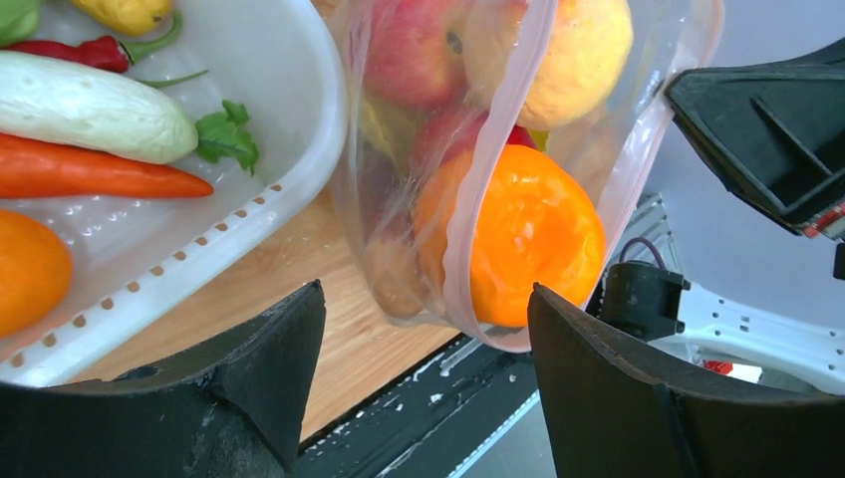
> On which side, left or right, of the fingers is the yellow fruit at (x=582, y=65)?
Right
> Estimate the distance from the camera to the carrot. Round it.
10 inches
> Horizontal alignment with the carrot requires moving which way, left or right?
Left
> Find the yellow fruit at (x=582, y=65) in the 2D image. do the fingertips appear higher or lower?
Lower
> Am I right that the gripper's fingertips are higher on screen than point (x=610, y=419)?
Yes
